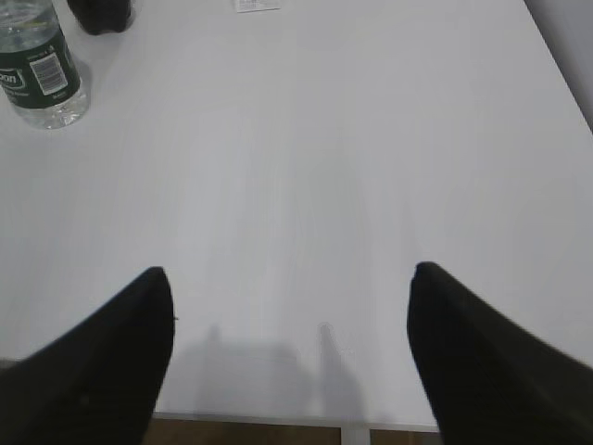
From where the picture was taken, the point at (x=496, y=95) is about forty-one centimetres away.
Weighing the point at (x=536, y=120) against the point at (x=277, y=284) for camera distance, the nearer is the point at (x=277, y=284).
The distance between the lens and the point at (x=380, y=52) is forty-four centimetres.
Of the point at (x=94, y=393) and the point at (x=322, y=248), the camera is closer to the point at (x=94, y=393).
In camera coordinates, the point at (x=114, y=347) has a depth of eight centimetres.
